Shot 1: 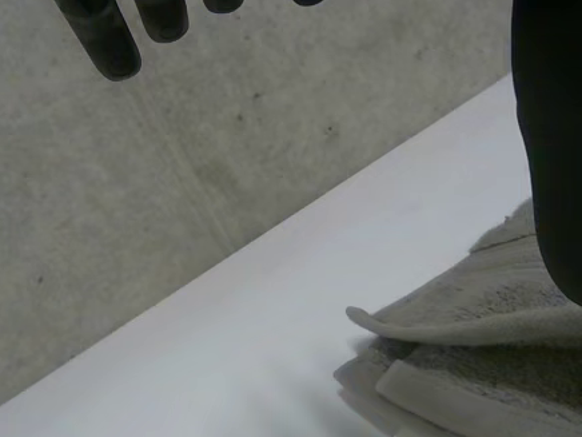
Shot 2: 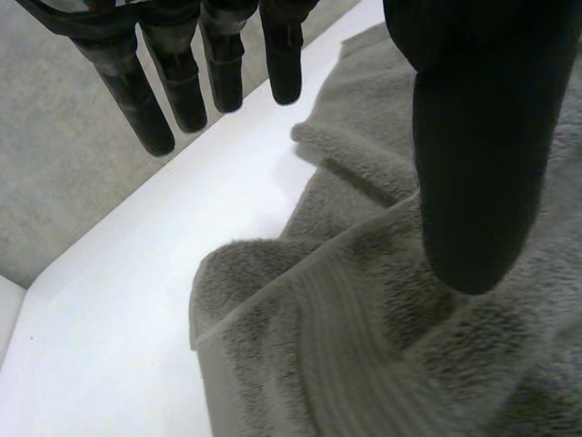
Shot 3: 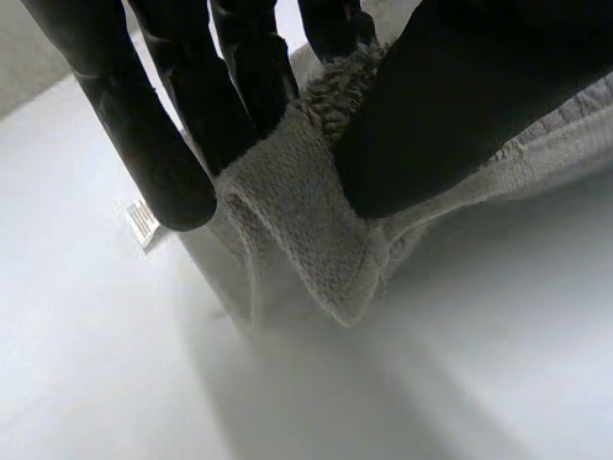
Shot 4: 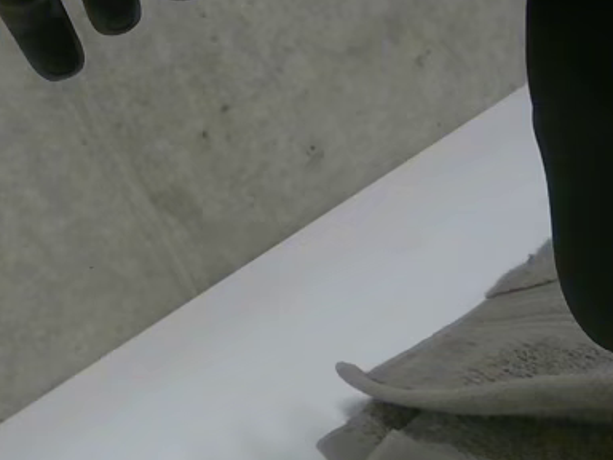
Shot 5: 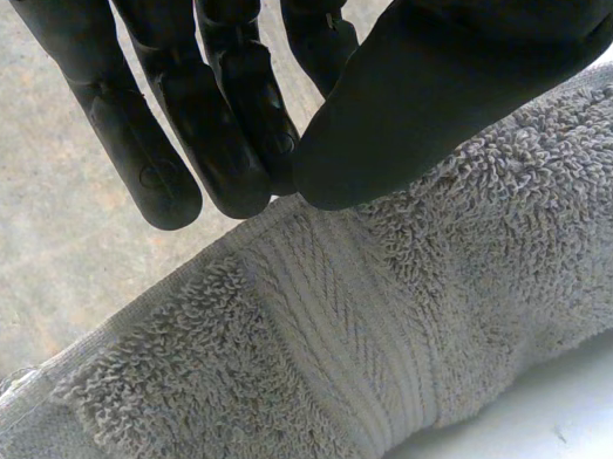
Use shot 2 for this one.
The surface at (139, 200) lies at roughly 23.8 inches from the camera.
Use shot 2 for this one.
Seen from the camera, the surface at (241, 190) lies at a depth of 17.2 inches.
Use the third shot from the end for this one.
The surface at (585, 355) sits 7.7 inches from the camera.
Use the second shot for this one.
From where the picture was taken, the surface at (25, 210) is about 23.3 inches away.
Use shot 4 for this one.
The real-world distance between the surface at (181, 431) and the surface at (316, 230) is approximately 13.3 inches.
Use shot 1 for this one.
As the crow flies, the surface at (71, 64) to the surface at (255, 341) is 15.9 inches.
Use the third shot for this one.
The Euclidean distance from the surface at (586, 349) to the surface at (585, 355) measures 0.1 inches.
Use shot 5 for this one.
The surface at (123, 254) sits 24.5 inches from the camera.
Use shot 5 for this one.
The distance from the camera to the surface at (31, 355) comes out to 23.8 inches.
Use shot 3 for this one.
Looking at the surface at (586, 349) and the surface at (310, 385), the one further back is the surface at (310, 385).
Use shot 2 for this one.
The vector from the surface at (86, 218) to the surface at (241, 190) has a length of 14.5 inches.
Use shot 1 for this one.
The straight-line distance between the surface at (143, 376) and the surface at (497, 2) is 31.6 inches.
